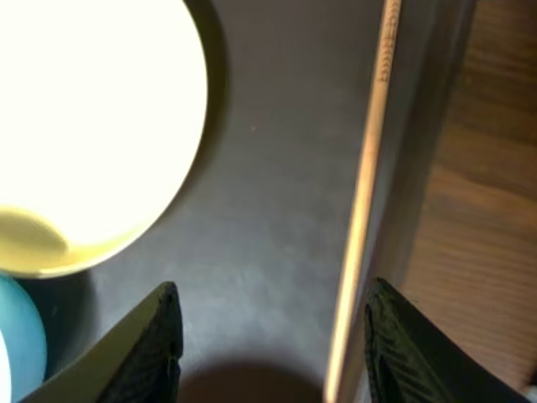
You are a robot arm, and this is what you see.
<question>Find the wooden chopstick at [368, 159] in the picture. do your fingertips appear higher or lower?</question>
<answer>lower</answer>
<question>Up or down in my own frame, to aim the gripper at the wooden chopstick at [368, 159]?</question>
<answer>down</answer>
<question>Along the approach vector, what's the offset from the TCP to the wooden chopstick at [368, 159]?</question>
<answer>about 0.131 meters</answer>
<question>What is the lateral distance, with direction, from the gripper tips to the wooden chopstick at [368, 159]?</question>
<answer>right 0.052 meters</answer>
